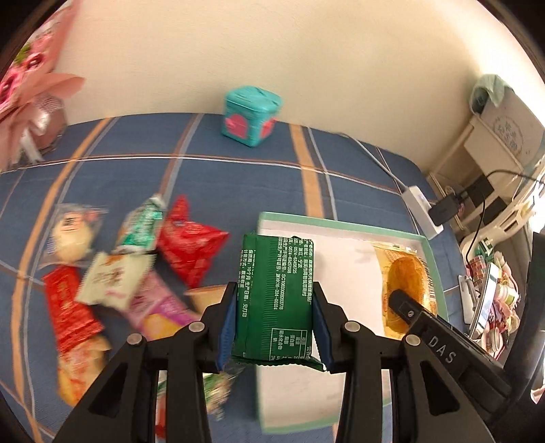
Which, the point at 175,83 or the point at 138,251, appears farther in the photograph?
the point at 175,83

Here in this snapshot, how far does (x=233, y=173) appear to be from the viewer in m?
0.287

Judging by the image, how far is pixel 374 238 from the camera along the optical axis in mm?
282

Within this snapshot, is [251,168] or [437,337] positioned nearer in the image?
[437,337]

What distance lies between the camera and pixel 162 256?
0.676ft

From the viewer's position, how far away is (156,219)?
0.618 feet

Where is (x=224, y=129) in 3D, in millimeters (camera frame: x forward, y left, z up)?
(322, 81, 180)

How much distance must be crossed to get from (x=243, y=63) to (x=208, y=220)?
301 millimetres

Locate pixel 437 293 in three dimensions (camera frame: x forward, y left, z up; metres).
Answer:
(0.250, -0.268, -0.095)

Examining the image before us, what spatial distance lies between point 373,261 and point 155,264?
27.8 centimetres

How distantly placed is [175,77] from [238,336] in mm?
432

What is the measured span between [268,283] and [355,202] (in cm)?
26.5

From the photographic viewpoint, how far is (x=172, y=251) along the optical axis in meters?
0.179

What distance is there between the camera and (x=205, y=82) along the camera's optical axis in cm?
30.9

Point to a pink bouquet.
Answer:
(27, 85)

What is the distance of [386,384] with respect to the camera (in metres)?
0.172

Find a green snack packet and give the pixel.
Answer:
(277, 293)

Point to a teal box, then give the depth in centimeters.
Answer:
(250, 116), 28.1 centimeters

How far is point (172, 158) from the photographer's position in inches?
10.92

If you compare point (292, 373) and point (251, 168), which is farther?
point (251, 168)
